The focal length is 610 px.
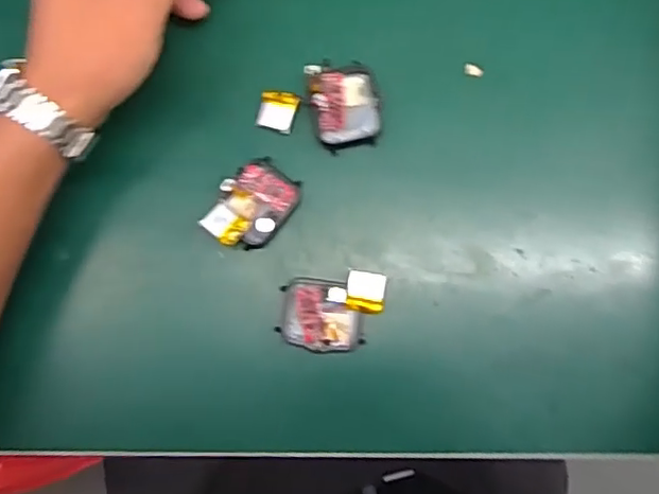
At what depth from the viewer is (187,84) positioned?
0.358 metres

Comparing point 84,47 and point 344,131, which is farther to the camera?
point 344,131

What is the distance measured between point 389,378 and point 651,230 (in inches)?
6.29

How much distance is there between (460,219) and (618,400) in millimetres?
125

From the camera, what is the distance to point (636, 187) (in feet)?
1.118

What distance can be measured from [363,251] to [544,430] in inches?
5.46

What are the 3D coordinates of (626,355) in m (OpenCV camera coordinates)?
(0.156, 0.057, 0.334)

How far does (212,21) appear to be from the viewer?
0.356m

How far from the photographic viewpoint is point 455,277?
0.346m

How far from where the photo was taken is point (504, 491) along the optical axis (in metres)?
0.488

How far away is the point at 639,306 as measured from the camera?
33.4 centimetres

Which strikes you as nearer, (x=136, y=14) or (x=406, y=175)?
(x=136, y=14)

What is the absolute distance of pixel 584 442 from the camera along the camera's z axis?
1.098 feet

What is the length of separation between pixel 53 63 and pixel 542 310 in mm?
281

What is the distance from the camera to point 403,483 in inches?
19.50

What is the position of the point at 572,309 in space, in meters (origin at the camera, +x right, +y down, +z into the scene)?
(0.130, 0.034, 0.339)

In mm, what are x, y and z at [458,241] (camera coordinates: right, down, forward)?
(72, -3, 348)

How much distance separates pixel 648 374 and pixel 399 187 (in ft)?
0.533

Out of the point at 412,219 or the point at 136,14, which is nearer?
the point at 136,14

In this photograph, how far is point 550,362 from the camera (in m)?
0.341

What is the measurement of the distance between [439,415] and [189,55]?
0.252m
